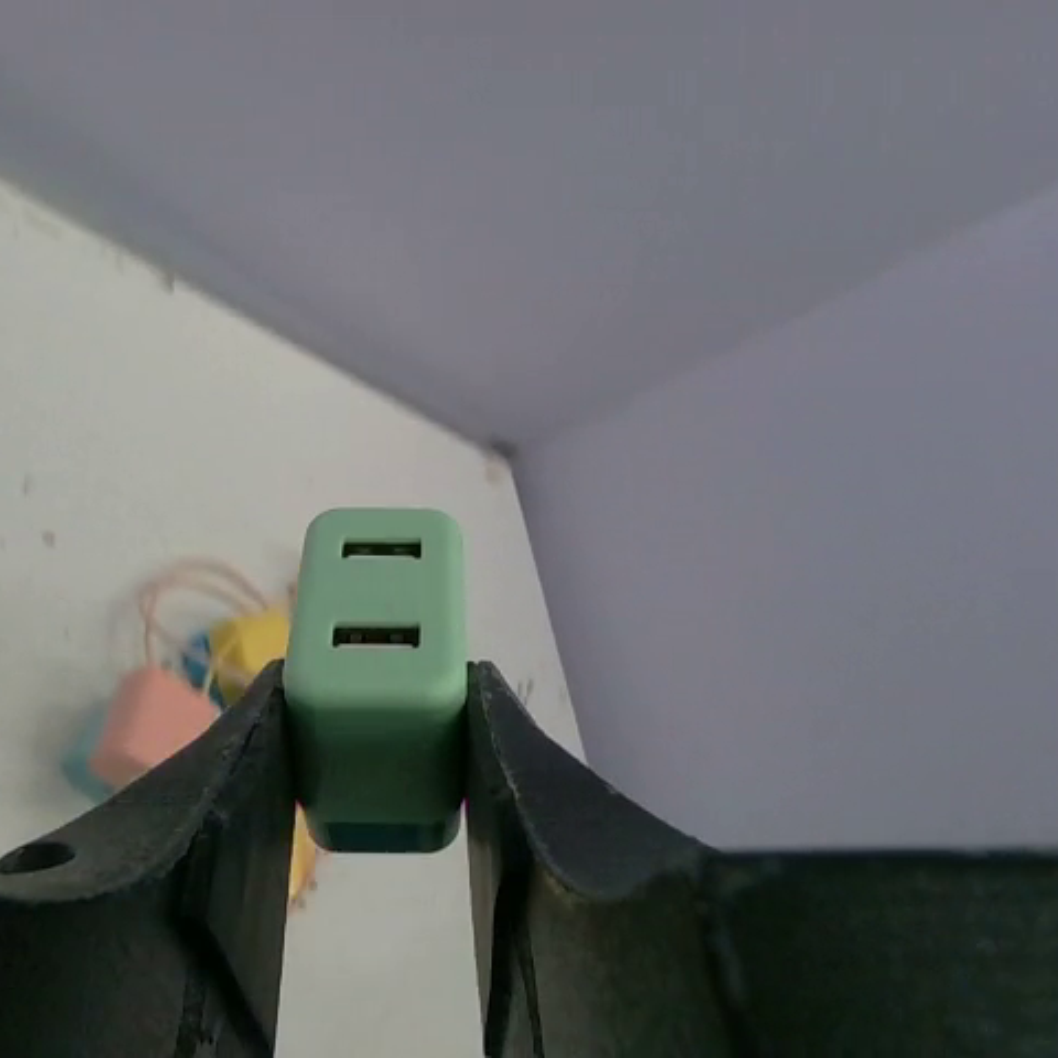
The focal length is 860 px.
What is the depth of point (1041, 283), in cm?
71.7
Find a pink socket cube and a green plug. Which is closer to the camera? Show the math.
Pink socket cube: at (159, 715), depth ≈ 34.6 cm
Green plug: at (373, 666), depth ≈ 12.0 cm
Depths: 12.0 < 34.6
Answer: green plug
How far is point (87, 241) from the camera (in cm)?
50.1
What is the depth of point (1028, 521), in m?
0.687
